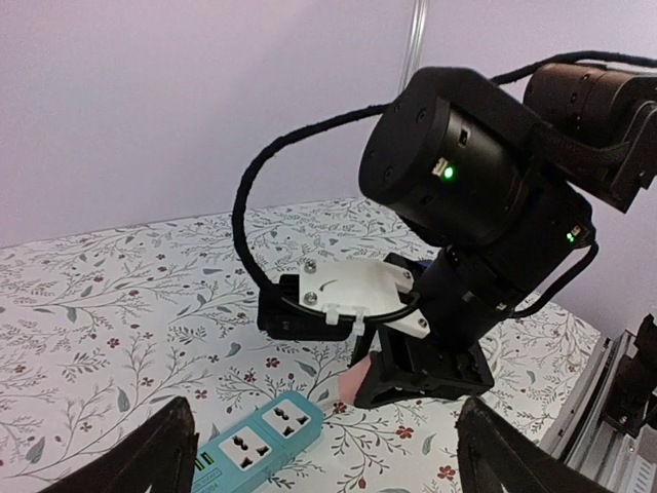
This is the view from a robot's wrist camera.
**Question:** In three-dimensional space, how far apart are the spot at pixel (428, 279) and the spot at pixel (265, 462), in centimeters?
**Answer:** about 19.7 cm

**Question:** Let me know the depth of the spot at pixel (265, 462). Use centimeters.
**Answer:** about 24.4 cm

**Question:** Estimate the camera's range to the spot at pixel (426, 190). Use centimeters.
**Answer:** about 12.7 cm

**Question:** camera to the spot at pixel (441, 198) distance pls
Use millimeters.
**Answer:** about 130 mm

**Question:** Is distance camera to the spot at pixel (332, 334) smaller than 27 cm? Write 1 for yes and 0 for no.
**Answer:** 1

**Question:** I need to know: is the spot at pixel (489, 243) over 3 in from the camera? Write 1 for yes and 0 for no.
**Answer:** 1

